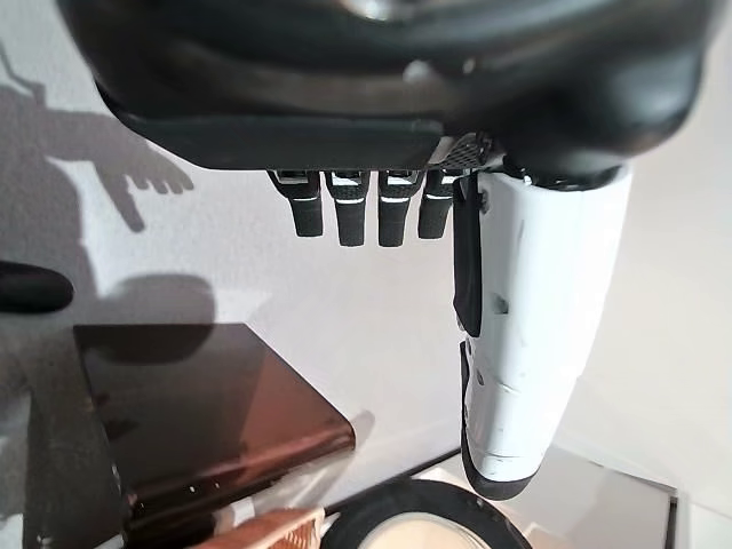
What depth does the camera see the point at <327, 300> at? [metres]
0.869 metres
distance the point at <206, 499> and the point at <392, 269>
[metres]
0.734 metres
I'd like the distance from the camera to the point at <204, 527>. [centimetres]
35.0 centimetres
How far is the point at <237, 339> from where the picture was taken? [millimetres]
644 millimetres
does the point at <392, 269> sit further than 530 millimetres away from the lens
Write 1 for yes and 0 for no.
1
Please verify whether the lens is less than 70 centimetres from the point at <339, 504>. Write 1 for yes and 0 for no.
0
